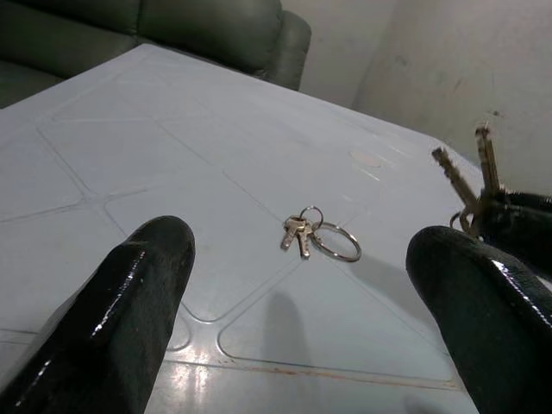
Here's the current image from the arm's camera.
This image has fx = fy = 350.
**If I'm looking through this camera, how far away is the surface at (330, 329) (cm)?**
18.7 centimetres

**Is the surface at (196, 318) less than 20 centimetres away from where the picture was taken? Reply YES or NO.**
YES

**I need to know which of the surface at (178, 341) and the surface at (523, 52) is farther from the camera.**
the surface at (523, 52)

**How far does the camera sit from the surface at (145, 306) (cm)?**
6.9 centimetres

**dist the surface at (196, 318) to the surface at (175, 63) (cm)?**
60.7 centimetres

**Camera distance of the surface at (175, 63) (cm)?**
65.3 centimetres

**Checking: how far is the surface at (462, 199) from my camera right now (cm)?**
16.8 centimetres

